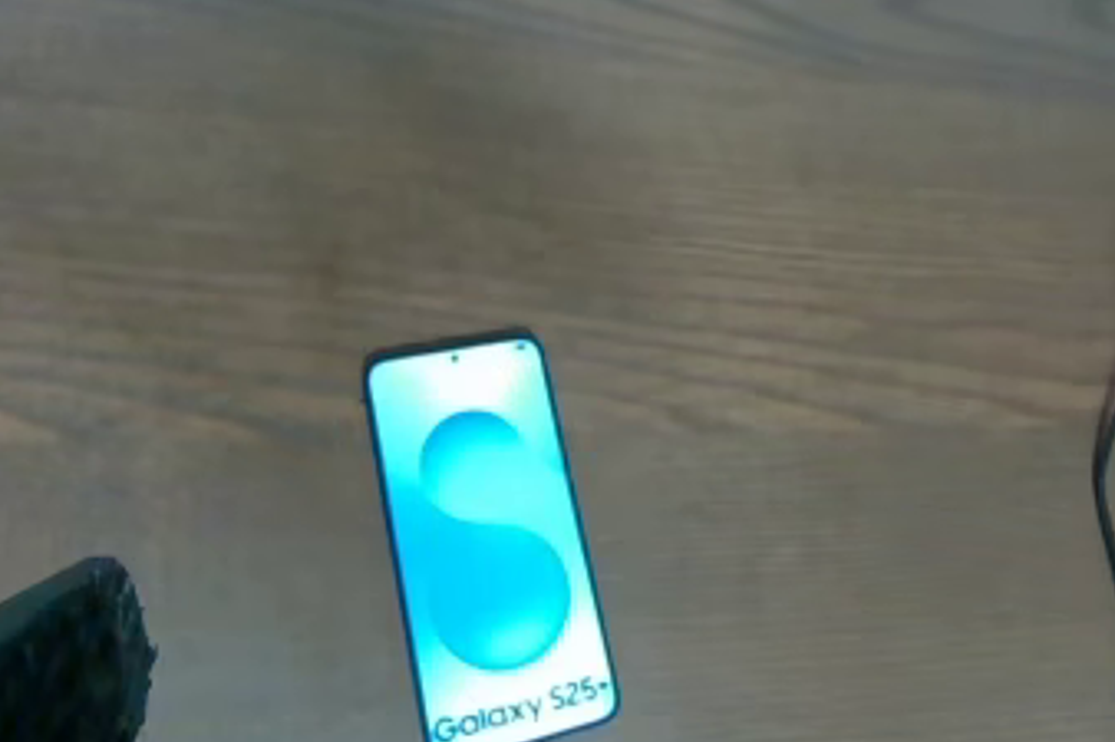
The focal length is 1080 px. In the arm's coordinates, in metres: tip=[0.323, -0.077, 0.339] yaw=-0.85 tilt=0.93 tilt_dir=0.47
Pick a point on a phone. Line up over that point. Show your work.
Phone: pixel (493, 562)
Spot straight below the gripper: (354, 717)
Offset right in the image: about 0.046 m
Offset up in the image: about 0.058 m
Image right, in the arm's axes = (cos(yaw), sin(yaw)) = (cos(-0.85), sin(-0.85)) = (0.660, -0.751)
Image up, in the arm's axes = (-sin(yaw), cos(yaw)) = (0.751, 0.660)
Move = offset right * image right + offset up * image up = 0.046 * (0.660, -0.751) + 0.058 * (0.751, 0.660) = (0.074, 0.004) m
Goal = tip + move = (0.323, -0.077) + (0.074, 0.004) = (0.397, -0.073) m
Distance to move = sqrt(0.074^2 + 0.004^2) = 0.074 m
Lined up before moving (within 0.02 m)? 0.074 >= 0.02, so no
